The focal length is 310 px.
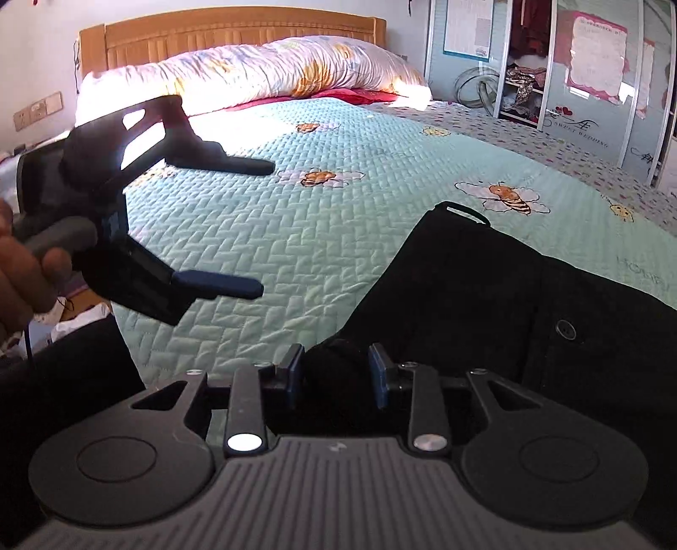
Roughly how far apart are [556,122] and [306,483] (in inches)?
101.23

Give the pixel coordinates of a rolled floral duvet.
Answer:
(271,71)

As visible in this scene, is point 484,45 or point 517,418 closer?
point 517,418

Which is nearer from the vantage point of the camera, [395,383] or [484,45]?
[395,383]

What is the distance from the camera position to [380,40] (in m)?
2.041

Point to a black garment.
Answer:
(507, 296)

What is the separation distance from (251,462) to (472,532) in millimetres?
42

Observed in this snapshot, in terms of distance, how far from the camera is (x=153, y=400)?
0.225ft

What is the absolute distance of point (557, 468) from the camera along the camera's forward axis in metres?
0.043

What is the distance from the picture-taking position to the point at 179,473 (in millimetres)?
45

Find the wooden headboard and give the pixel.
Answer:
[237, 33]

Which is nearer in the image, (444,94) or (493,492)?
(493,492)

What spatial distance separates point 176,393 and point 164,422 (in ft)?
0.064

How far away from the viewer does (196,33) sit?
1194 millimetres

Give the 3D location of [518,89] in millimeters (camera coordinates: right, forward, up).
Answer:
(1359, 1810, 1435)

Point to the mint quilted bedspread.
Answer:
(295, 220)

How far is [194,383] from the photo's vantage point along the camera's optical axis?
0.252 feet

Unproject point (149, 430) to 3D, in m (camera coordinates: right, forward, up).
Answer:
(-0.042, 0.053, -0.034)

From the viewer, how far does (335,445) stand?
0.189 ft

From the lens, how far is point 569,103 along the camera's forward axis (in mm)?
1546
